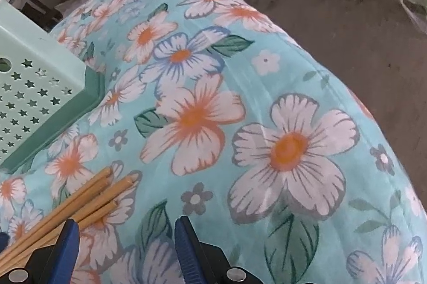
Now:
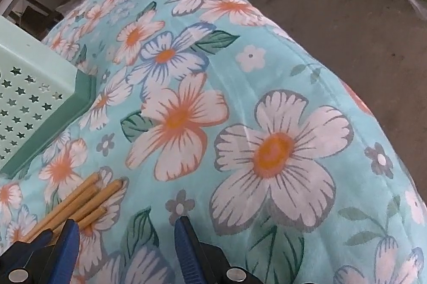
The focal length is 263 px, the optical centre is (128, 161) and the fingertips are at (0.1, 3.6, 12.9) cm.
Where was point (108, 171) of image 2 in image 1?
[119, 165]
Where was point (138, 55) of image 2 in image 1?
[151, 55]
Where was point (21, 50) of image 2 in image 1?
[34, 42]
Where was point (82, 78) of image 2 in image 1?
[90, 75]
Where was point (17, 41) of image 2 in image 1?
[30, 33]
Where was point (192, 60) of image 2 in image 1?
[207, 62]
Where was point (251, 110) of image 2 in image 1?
[267, 111]
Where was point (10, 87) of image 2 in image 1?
[19, 80]
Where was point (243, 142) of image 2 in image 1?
[260, 140]
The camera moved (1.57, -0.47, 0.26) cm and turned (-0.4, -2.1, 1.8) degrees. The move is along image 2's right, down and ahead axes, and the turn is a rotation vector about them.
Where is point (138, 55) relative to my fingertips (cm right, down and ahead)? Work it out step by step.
Match in image 1: (151, 55)
Lens distortion: small
Corrected for the turn = (151, 55) rotated by (0.4, 2.1, -1.8) degrees = (157, 52)
Shift in x = 157 - 138 = 19 px
Pixels from centre = 157 - 128 = 29 px
Depth = (focal length * move right - pixels from centre * move ahead) / shift = (263 * 1.57 - 29 * 0.26) / 19 = (412.91 - 7.54) / 19 = 405.37 / 19 = 21.3 cm
Right of the camera: about 0.9 cm
Down from the camera: about -9.1 cm
Offset = (right, down, depth) - fingertips = (0.9, -9.1, 21.3) - (0.1, 3.6, 12.9) = (0.8, -12.7, 8.4) cm
If I closed now, would that point be between the fingertips? no
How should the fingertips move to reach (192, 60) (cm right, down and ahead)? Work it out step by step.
Match in image 1: (207, 62)
Lens distortion: too large to triangulate
Estimated depth: about 15.5 cm
Right of the camera: about 4.1 cm
Down from the camera: about -6.4 cm
Offset = (right, down, depth) - fingertips = (4.1, -6.4, 15.5) - (0.1, 3.6, 12.9) = (4.0, -10.0, 2.6) cm
If I closed now, would that point be between the fingertips? no
